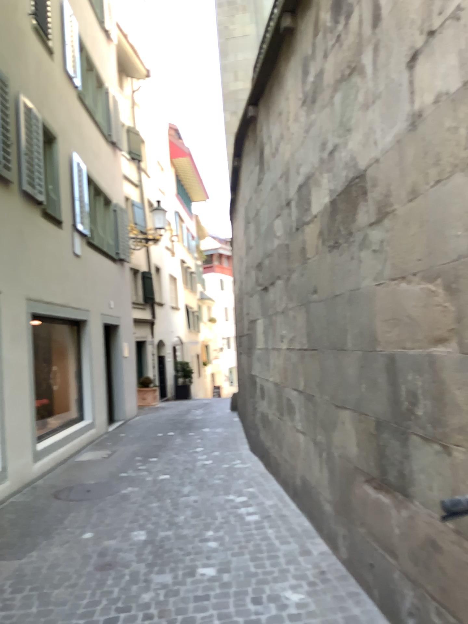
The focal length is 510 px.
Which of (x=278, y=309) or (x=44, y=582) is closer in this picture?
(x=44, y=582)

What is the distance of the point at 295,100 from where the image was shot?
420 cm

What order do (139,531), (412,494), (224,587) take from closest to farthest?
(412,494) < (224,587) < (139,531)

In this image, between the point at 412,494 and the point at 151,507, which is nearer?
the point at 412,494

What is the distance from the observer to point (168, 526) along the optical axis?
419cm

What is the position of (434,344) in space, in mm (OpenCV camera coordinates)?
(828, 139, 2141)

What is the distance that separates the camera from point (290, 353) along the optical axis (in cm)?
450

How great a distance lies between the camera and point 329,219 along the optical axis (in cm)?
341

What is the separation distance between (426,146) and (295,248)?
2.15 m

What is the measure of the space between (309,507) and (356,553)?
103 cm

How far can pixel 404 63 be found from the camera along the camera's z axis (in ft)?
7.54

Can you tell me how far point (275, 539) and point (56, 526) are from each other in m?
1.99

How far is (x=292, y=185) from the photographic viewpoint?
4.28 m

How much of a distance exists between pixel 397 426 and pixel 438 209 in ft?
3.44

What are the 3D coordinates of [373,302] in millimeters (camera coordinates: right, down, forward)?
(731, -42, 2725)

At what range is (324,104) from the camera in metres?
3.41

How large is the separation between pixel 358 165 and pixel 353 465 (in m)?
1.74

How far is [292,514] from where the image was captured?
421cm

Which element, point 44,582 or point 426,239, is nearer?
point 426,239

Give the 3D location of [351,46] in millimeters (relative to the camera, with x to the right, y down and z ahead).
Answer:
(659, -1498, 2918)

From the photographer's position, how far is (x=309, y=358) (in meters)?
3.93

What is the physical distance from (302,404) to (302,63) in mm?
2664

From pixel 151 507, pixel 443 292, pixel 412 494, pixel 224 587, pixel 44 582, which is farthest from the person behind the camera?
pixel 151 507
